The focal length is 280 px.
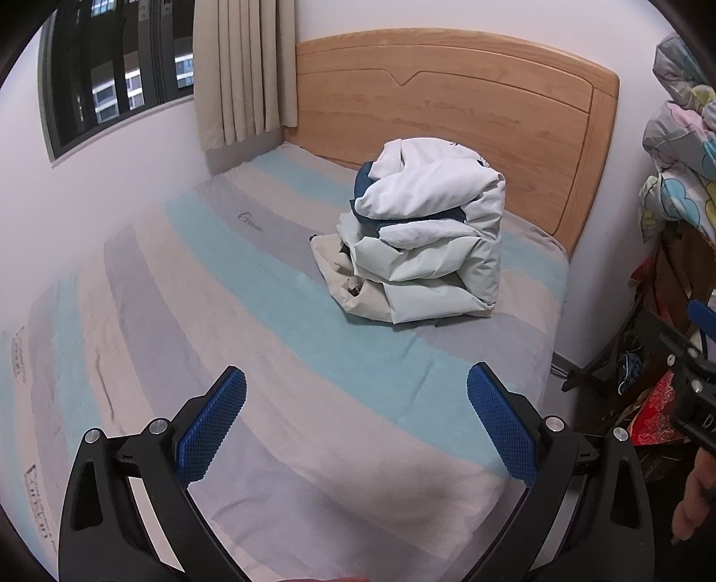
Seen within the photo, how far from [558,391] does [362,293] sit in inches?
45.63

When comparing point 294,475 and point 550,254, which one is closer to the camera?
point 294,475

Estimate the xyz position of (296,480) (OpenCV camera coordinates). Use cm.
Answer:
(-9.0, 27.0, 32.7)

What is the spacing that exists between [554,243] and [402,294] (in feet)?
2.008

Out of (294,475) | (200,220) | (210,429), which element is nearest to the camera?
(210,429)

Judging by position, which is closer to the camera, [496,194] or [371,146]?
[496,194]

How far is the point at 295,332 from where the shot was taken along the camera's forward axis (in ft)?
1.711

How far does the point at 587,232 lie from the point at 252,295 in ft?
3.445

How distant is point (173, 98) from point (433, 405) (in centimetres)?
139.4

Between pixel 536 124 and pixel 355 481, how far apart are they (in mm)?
947

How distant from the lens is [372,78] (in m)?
0.787

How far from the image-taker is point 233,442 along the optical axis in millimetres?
365

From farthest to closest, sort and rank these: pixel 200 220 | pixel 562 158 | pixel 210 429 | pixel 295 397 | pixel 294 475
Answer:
1. pixel 200 220
2. pixel 562 158
3. pixel 295 397
4. pixel 294 475
5. pixel 210 429

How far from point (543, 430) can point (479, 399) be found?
3.8 centimetres

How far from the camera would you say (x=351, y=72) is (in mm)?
817

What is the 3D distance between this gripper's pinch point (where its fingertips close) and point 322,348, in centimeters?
37.3

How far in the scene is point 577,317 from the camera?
0.857 metres

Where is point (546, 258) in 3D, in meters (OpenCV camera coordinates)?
(0.538, -0.104, 0.646)

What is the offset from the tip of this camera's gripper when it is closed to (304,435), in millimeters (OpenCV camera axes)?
(-82, 182, 249)

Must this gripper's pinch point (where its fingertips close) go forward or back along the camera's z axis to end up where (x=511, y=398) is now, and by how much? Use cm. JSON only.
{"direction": "back", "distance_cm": 4.9}

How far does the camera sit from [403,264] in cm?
44.6

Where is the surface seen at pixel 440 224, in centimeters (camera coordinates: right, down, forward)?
(13.0, -11.0, 41.2)

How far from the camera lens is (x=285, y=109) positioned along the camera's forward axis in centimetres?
109.4

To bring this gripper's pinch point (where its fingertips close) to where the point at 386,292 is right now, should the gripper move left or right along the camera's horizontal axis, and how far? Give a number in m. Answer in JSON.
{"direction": "right", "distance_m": 0.048}

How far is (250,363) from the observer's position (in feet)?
1.540

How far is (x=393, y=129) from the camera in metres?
0.881

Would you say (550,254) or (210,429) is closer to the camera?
(210,429)
